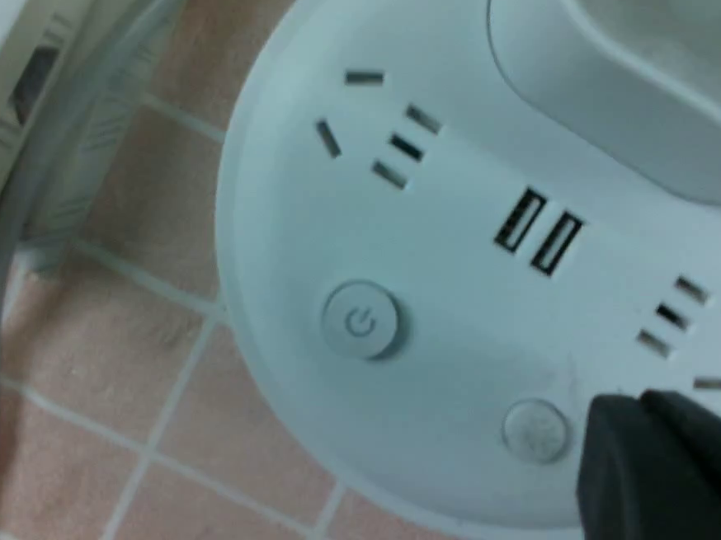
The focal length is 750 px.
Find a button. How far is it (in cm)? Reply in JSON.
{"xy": [361, 320], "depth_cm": 15.3}
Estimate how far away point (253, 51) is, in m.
0.181
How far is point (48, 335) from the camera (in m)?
0.189
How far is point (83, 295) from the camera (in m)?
0.188
